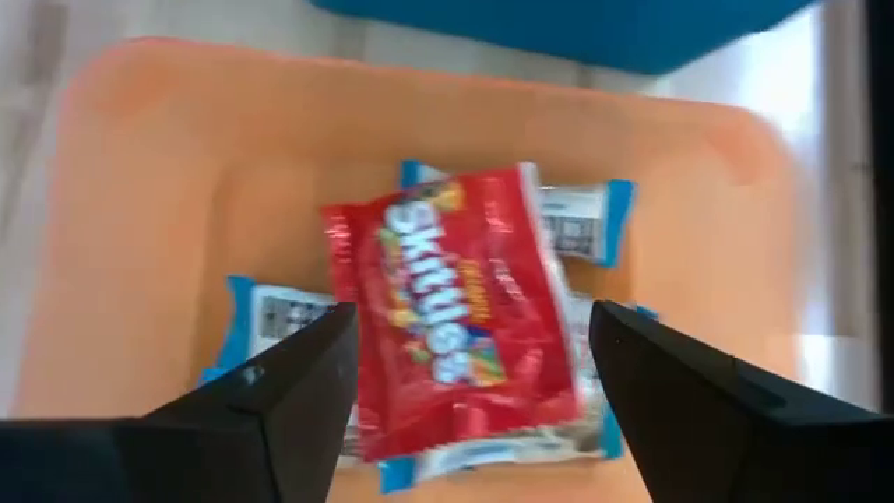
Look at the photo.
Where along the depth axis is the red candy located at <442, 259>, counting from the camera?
13.7 cm
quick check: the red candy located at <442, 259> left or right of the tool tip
Left
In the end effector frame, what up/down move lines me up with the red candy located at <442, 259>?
0.5 cm up
